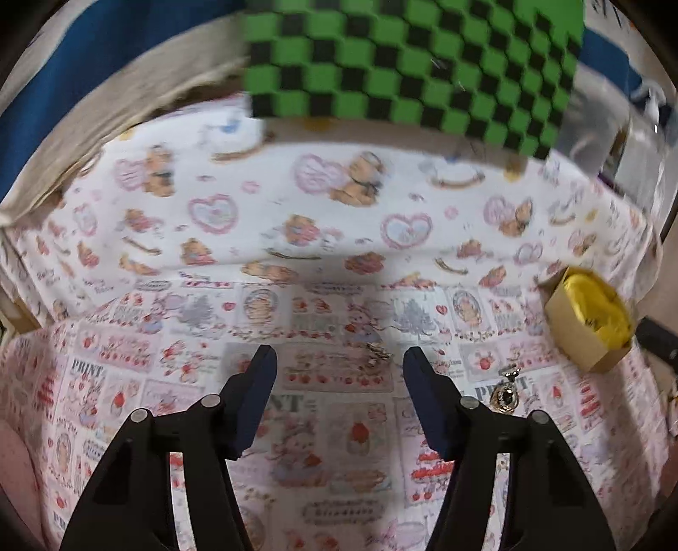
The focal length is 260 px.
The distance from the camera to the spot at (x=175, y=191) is 14.1 centimeters.
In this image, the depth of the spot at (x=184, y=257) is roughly 18.2 centimeters.
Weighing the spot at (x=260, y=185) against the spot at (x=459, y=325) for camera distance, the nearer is the spot at (x=260, y=185).
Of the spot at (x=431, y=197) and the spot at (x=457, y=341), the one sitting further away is the spot at (x=457, y=341).
